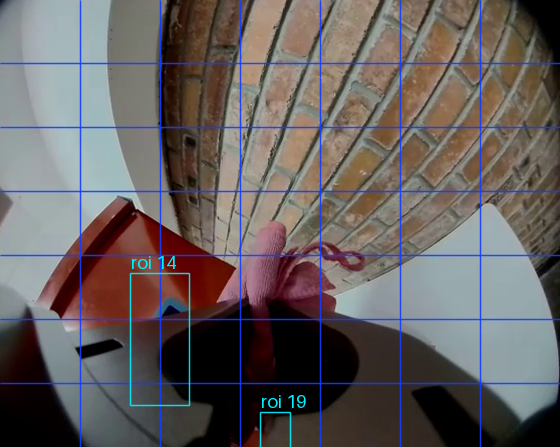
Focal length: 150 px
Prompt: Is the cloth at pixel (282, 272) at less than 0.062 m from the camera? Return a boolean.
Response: False

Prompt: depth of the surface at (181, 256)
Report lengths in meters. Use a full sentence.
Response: From the viewpoint of this photo, the surface at (181, 256) is 0.120 m away.

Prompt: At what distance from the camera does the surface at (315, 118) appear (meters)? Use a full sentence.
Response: Looking through the camera, the surface at (315, 118) is about 0.215 m away.

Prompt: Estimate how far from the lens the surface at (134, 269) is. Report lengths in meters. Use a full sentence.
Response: The surface at (134, 269) has a depth from the camera of 0.093 m.

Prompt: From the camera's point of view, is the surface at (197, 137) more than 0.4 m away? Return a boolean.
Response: False

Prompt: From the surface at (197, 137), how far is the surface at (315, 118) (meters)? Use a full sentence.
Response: The Euclidean distance from the surface at (197, 137) to the surface at (315, 118) measures 0.252 m.

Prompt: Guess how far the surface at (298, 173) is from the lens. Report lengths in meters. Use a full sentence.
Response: The scene depth at the surface at (298, 173) is 0.290 m.

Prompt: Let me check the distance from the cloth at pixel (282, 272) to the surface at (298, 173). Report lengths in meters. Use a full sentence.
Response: The direct distance between the cloth at pixel (282, 272) and the surface at (298, 173) works out to 0.231 m.

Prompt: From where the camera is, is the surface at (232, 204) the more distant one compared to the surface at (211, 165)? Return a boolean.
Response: True

